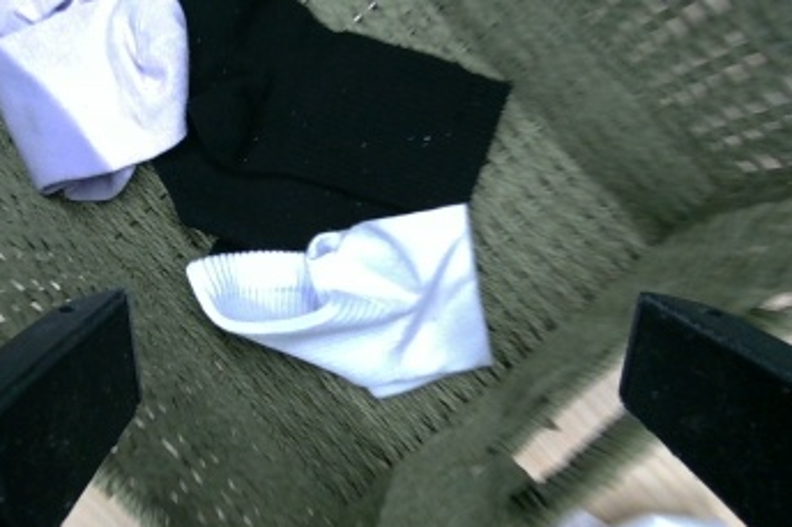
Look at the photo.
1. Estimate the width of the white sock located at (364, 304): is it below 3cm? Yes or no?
no
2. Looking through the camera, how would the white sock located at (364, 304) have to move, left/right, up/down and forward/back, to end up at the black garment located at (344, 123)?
left: 0.8cm, up: 8.6cm, forward: 3.2cm
